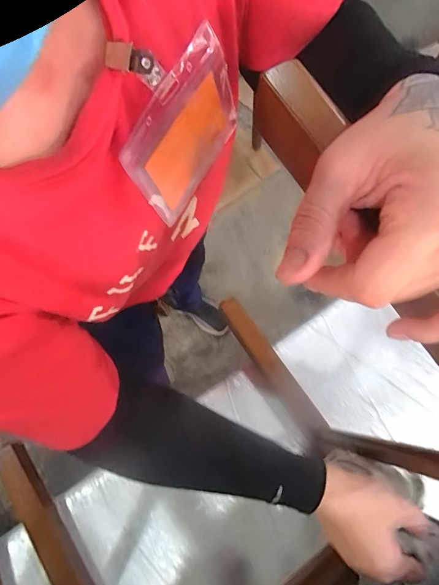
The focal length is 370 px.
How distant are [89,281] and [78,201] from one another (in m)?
0.055

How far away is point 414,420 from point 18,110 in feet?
2.228

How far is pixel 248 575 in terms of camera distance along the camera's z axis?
0.535 metres

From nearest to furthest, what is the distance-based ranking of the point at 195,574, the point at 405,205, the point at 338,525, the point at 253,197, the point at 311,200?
the point at 405,205 → the point at 311,200 → the point at 338,525 → the point at 195,574 → the point at 253,197

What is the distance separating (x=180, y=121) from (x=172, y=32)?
47 mm

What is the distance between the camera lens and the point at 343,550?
0.342 m

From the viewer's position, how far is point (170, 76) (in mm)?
210

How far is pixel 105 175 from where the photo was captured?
211mm

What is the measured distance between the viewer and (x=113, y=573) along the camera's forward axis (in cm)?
54.5

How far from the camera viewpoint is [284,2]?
0.260 m

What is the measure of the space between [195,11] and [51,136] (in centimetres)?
10.9

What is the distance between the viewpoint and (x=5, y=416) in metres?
0.247

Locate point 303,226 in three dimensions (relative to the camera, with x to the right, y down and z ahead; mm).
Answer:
(37, -29, 163)

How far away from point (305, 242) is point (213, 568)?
1.873ft

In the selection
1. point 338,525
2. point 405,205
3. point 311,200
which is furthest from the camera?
point 338,525

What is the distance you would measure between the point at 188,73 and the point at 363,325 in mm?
581

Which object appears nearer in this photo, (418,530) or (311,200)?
(311,200)

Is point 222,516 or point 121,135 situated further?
point 222,516

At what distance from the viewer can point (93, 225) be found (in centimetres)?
22.0

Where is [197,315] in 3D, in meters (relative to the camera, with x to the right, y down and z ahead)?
(-0.079, 0.084, 1.352)

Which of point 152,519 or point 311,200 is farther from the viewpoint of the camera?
point 152,519

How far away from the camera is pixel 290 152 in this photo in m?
0.231

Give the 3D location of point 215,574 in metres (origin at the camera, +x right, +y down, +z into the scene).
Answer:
(-0.006, 0.408, 0.536)
